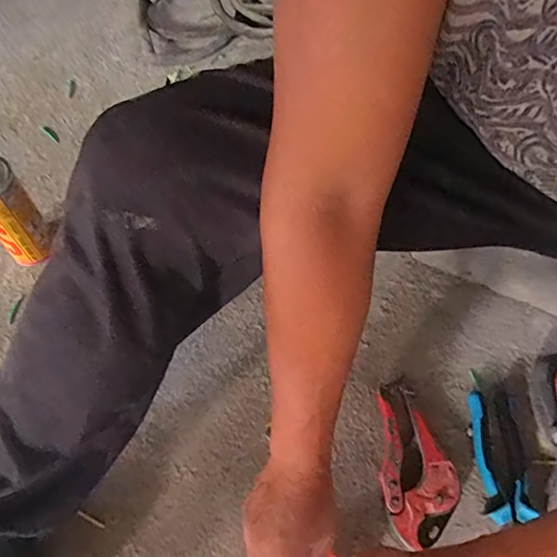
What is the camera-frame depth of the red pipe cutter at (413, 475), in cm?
59.6
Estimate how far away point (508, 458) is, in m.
0.586
